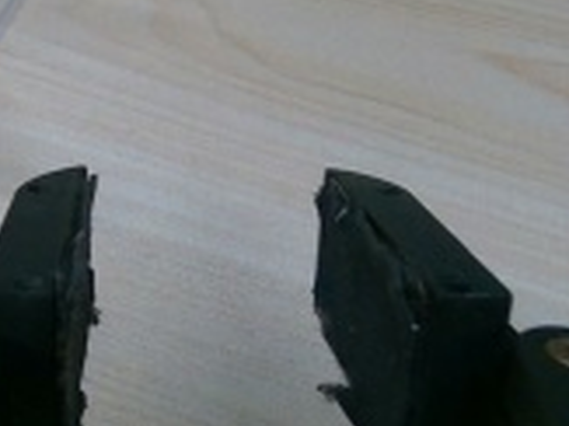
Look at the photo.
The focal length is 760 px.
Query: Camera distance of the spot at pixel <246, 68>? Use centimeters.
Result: 17.7
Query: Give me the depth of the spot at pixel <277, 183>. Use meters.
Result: 0.163
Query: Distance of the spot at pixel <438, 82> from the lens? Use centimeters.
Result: 18.1
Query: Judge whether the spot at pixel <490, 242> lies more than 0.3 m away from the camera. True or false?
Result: false
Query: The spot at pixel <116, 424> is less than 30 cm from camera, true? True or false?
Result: true
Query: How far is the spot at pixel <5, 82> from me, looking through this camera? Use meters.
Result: 0.168
